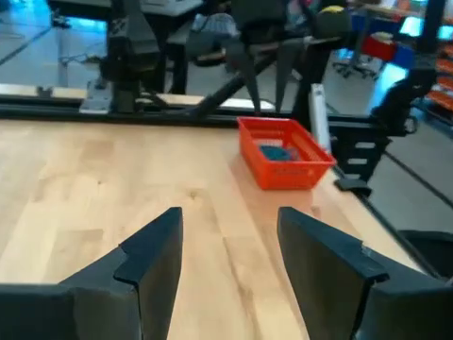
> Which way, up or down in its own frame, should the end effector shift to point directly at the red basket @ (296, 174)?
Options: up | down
down
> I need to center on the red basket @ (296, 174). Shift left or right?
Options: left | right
right
